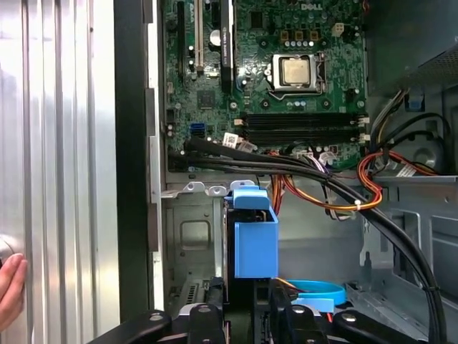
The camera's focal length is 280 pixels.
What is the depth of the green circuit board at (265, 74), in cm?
34.2
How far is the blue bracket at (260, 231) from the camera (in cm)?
12.4
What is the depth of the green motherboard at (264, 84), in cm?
34.2
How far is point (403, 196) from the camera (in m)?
0.28
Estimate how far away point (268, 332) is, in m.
0.13
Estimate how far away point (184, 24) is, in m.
0.34
